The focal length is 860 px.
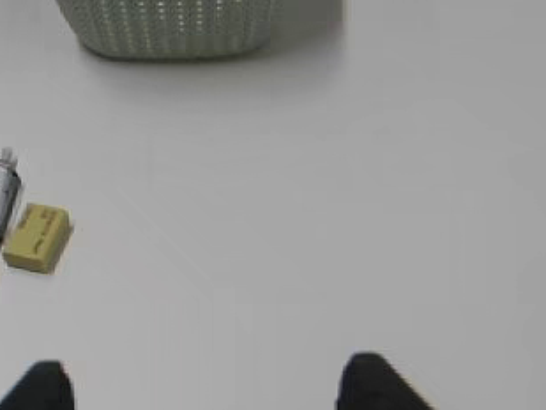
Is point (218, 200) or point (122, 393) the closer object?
point (122, 393)

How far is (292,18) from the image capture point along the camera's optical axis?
0.53 meters

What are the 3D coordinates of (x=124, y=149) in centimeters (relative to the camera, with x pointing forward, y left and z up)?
(45.4, 7.8, 2.9)

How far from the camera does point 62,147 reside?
45.3 centimetres

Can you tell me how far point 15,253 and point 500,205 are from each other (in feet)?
0.77

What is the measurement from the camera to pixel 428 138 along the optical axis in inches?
18.32

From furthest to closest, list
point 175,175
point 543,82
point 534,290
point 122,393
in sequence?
point 543,82 → point 175,175 → point 534,290 → point 122,393

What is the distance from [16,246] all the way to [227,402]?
0.12 meters

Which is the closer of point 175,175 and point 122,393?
point 122,393

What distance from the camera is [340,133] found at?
46.6cm

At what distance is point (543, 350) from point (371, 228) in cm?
9.6

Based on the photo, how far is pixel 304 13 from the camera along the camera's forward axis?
0.53 metres

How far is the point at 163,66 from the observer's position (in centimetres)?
49.7

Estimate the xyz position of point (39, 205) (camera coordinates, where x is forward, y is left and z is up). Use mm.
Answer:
(411, 112, 0)

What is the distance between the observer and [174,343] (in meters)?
0.38

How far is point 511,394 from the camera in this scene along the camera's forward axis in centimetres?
36.9

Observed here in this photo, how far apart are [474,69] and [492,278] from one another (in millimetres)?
144

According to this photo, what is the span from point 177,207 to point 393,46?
0.557ft

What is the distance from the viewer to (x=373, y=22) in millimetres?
525

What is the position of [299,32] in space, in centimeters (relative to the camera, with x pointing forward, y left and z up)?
(51.8, -1.5, 10.1)

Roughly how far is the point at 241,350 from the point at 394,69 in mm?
203

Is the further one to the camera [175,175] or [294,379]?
[175,175]

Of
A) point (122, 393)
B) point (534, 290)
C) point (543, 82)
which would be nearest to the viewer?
point (122, 393)
